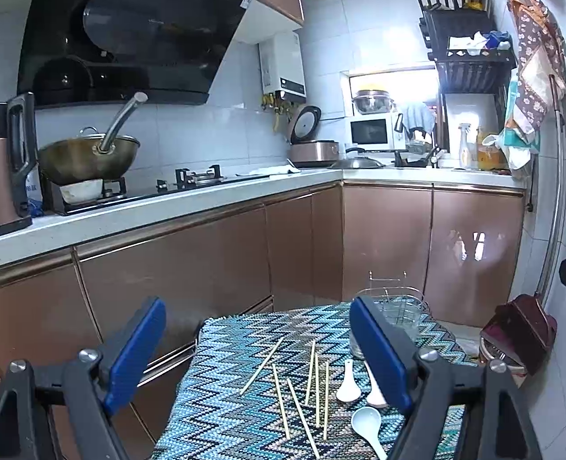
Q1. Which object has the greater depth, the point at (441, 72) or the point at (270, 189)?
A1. The point at (441, 72)

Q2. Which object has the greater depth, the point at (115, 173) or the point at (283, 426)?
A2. The point at (115, 173)

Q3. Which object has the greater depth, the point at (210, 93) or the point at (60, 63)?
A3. The point at (210, 93)

